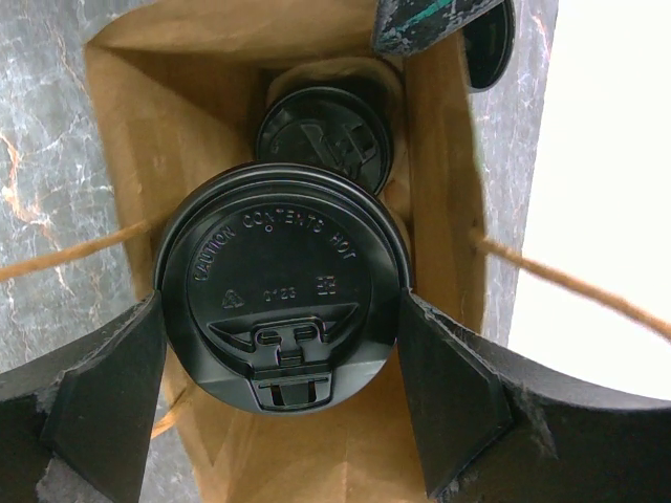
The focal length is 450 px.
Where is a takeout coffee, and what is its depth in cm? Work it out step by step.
Location: (281, 283)
Edges: (252, 412), (306, 165)
Apparent size = sqrt((306 - 252)**2 + (412 - 165)**2) = 253 px
Actual size ~ 8.4 cm
Depth = focal length * actual size / apparent size = 450 * 8.4 / 253 = 14.9 cm
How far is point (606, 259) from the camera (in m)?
0.616
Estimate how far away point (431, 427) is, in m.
0.113
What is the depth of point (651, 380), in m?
0.591
